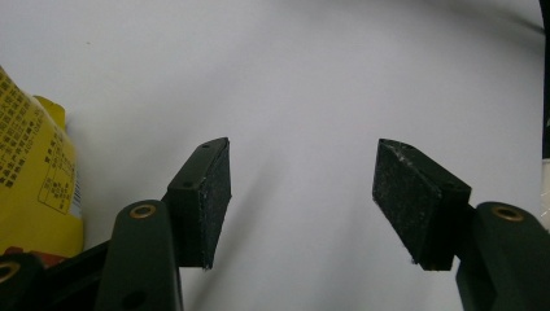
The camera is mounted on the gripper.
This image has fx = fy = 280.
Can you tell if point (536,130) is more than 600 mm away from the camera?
Nope

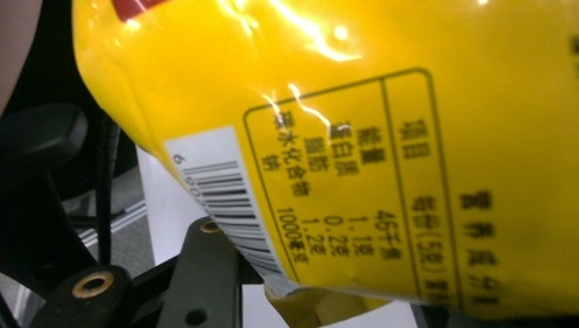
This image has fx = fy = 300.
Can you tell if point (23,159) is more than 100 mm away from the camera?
Yep

